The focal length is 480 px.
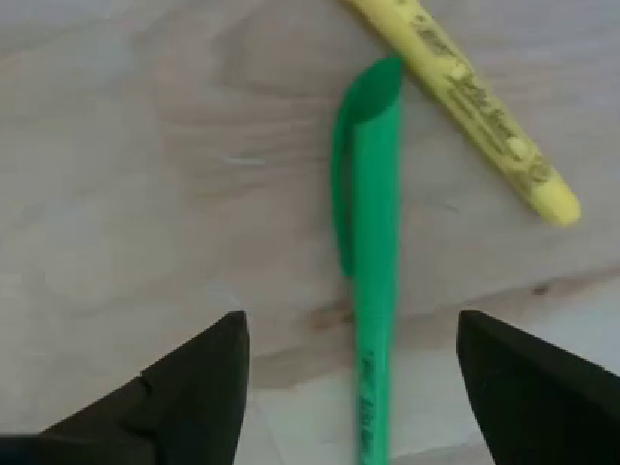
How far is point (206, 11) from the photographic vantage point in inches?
4.42

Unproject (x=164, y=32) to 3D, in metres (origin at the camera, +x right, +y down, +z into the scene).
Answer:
(-0.034, -0.047, 0.114)

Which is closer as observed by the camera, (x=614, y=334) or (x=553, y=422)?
(x=553, y=422)

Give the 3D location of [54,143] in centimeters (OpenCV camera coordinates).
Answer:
(-6.5, -2.2, 12.1)

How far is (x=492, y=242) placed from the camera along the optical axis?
0.432 feet

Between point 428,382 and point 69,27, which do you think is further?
point 428,382

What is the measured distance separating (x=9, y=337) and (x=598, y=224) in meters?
0.170

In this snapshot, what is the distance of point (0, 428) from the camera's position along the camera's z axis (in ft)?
0.492

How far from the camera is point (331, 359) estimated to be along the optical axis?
0.473 ft

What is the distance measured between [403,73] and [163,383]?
8.8 cm

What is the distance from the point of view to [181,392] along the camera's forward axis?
0.223ft

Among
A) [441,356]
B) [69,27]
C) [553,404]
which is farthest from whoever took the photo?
[441,356]

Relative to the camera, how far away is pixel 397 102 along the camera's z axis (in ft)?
0.366

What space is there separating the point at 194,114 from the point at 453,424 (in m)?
0.121

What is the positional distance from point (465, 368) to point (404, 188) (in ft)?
0.157

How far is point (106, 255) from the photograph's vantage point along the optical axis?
13.2 centimetres

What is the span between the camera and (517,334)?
0.090m

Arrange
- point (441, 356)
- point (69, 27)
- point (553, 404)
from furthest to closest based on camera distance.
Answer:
point (441, 356)
point (69, 27)
point (553, 404)

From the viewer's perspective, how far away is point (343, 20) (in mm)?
113

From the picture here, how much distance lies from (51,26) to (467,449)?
16.8 centimetres

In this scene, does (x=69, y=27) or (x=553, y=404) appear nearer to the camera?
(x=553, y=404)

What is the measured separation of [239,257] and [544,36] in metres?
0.094

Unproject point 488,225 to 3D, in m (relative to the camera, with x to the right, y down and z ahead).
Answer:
(0.048, -0.002, 0.130)
